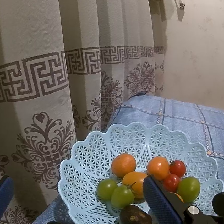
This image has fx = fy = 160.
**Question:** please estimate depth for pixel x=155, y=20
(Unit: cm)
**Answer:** It's roughly 96.2 cm from the lens.

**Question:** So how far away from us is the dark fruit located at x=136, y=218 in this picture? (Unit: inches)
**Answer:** It's roughly 5.6 in from the lens.

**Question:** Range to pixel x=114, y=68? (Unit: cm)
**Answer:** I'd estimate 44.4 cm.

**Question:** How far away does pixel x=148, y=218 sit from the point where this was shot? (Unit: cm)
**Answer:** 15.2 cm.

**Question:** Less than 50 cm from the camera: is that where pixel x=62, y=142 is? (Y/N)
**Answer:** Y.

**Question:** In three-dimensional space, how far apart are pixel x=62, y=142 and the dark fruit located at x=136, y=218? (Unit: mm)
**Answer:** Close to 143 mm.

